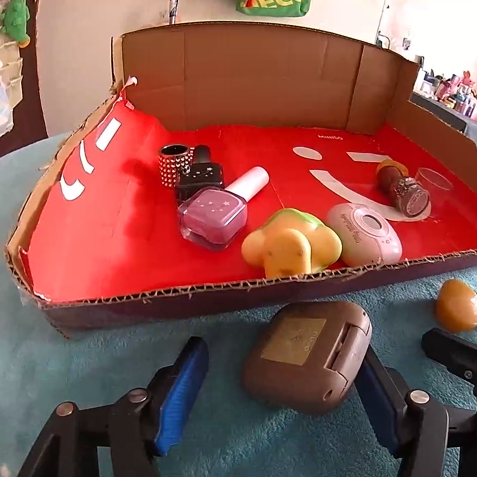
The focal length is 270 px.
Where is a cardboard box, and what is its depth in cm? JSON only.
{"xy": [193, 71], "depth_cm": 22.1}
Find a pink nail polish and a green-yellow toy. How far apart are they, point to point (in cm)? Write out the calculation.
Pink nail polish: at (212, 216), depth ~ 14.7 cm
Green-yellow toy: at (294, 243), depth ~ 11.5 cm
Offset in the image plane ~ 4.8 cm
Depth offset = 14.7 - 11.5 = 3.2 cm
Straight-line distance = sqrt(offset in the image plane**2 + depth offset**2) = sqrt(4.8**2 + 3.2**2) = 5.8 cm
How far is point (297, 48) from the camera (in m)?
0.225
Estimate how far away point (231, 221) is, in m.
0.149
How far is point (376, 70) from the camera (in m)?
0.258
